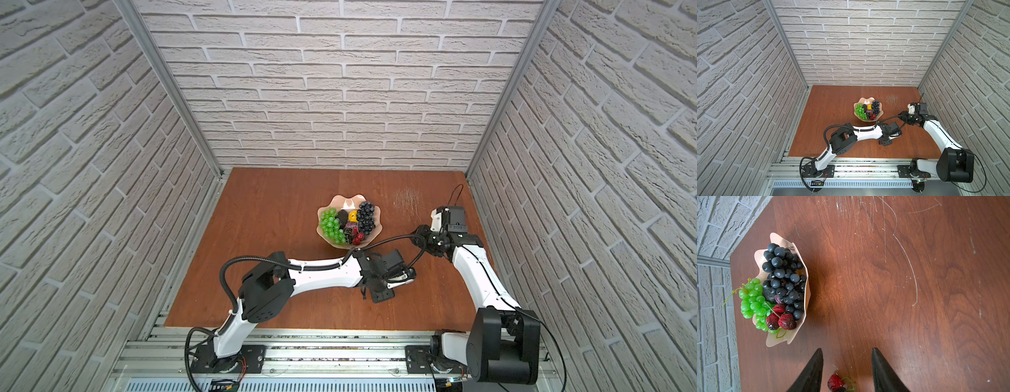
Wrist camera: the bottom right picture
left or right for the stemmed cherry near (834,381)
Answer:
left
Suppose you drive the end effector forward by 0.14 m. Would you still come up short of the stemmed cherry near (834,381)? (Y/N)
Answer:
N
